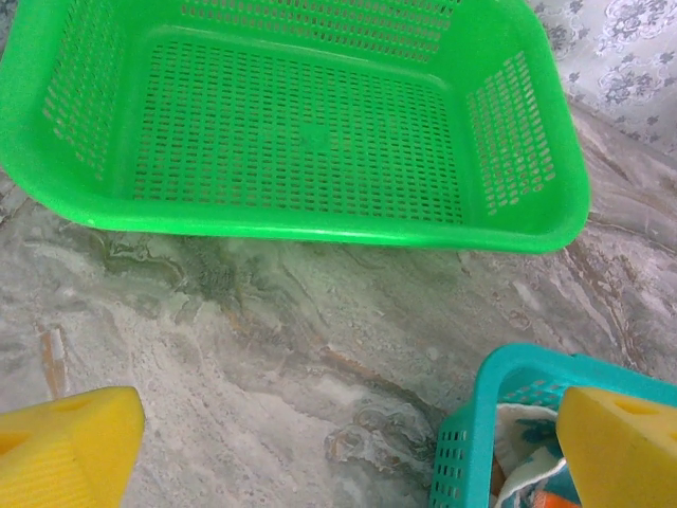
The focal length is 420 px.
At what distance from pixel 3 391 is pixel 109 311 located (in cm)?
7.0

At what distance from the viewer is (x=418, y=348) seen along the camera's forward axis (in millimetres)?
330

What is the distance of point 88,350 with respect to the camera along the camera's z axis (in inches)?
10.44

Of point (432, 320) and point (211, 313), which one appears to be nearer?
point (211, 313)

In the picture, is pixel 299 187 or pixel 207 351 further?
pixel 299 187

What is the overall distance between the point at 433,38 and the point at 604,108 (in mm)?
264

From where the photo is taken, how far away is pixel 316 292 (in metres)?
0.322

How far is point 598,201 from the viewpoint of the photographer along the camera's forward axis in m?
0.448

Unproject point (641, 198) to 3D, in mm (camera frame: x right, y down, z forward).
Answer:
(341, -64, 471)

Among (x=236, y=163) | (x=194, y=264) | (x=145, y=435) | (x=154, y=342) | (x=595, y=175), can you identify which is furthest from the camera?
(x=595, y=175)

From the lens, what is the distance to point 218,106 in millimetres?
348

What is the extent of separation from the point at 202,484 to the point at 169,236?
0.169m

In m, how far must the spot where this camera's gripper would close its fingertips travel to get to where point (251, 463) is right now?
0.212

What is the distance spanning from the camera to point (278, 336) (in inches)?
11.91

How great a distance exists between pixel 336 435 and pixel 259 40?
1.129 ft

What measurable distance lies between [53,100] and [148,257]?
113 mm

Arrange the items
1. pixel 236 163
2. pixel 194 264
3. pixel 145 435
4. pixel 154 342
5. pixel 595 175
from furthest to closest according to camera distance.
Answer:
pixel 595 175, pixel 236 163, pixel 194 264, pixel 154 342, pixel 145 435

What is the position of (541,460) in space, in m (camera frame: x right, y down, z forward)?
(0.123, 0.128, 0.256)

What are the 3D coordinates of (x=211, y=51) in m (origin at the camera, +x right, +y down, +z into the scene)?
(-0.118, -0.181, 0.366)

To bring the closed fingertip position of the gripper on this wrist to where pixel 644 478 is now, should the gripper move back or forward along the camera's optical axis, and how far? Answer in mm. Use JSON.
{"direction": "back", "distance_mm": 25}

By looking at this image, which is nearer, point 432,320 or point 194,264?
point 194,264

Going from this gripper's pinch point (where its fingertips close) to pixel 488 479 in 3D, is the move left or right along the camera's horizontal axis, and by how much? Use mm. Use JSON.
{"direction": "right", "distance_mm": 71}

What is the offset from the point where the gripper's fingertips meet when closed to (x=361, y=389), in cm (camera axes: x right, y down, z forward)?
(1.2, 6.5, 21.3)

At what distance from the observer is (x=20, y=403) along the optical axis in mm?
246

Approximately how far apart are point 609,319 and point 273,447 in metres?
0.333

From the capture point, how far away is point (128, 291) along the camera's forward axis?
28.4 cm

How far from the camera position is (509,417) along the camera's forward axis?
0.276m
